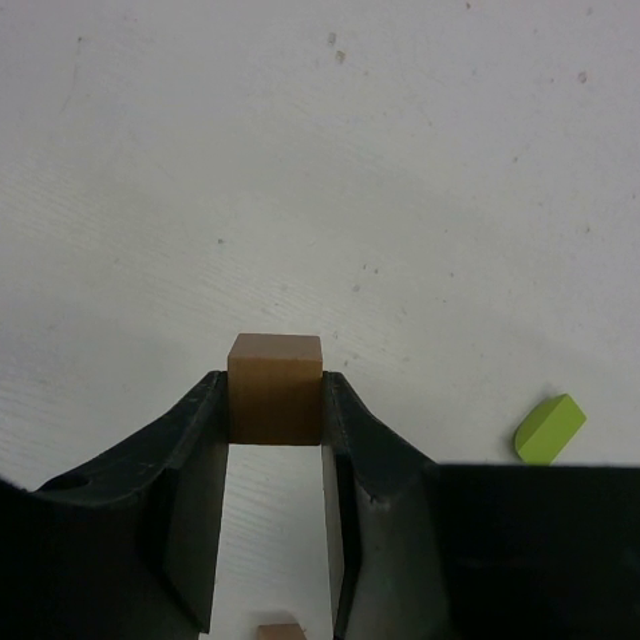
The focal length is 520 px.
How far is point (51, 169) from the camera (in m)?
0.264
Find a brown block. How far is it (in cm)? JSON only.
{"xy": [273, 368], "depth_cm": 13.6}
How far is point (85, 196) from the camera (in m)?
0.268
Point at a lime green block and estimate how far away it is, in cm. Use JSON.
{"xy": [556, 418], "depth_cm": 33.7}
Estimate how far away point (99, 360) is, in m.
0.271
